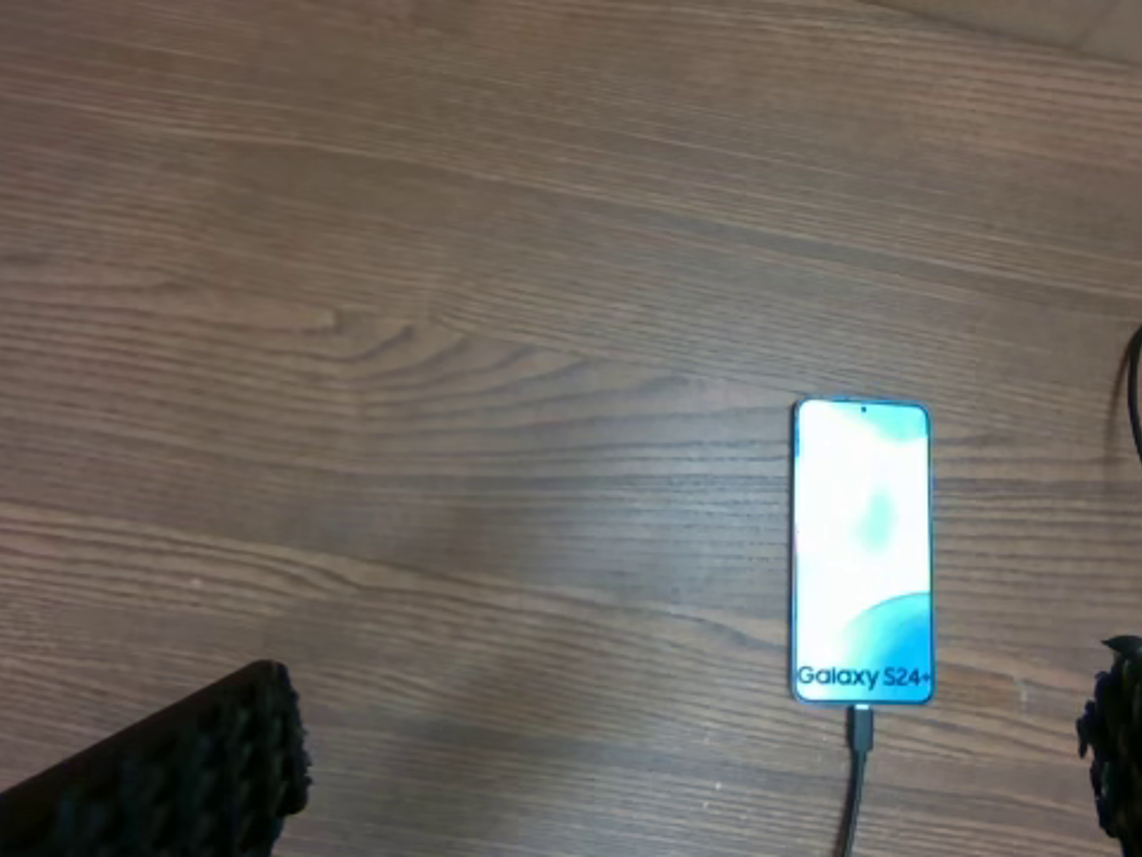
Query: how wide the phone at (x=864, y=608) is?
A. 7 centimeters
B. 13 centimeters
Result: A. 7 centimeters
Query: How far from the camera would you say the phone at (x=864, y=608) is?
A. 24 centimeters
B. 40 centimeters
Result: B. 40 centimeters
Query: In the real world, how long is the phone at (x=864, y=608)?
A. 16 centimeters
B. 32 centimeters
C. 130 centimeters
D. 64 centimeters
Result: A. 16 centimeters
